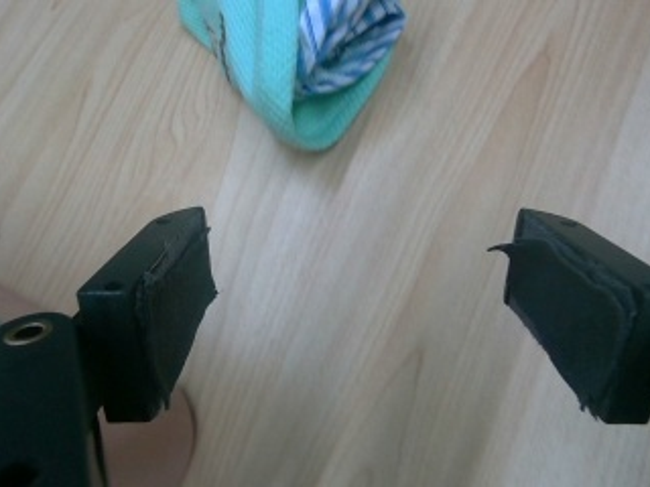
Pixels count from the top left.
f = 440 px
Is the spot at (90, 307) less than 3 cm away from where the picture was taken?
no
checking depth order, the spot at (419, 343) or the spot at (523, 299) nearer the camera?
It looks like the spot at (523, 299) is nearer.
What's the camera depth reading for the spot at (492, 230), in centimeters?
I'd say 18.1 cm.
